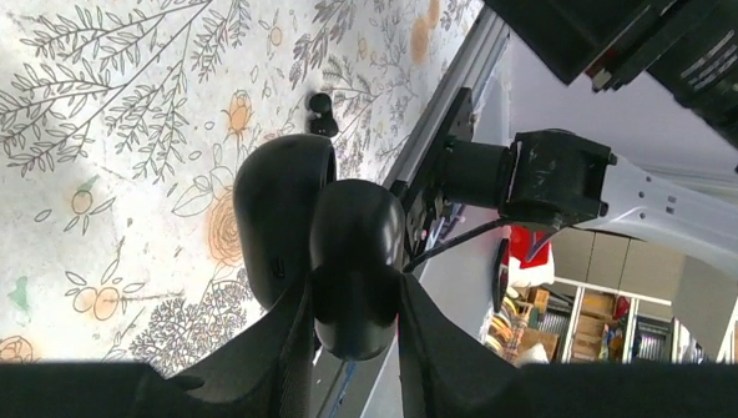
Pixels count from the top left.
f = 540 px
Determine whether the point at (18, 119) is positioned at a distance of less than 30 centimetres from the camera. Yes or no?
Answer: yes
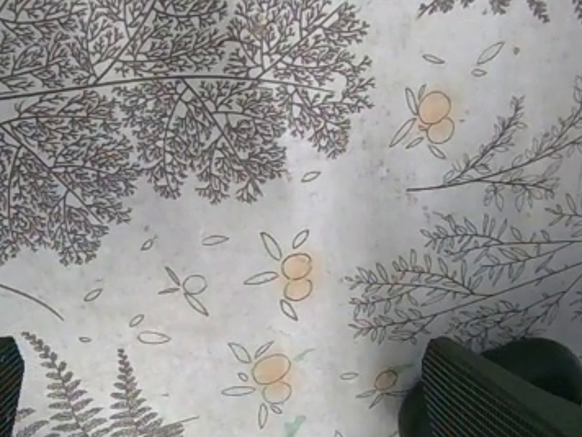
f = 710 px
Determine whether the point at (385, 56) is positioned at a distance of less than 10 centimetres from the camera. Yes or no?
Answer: no
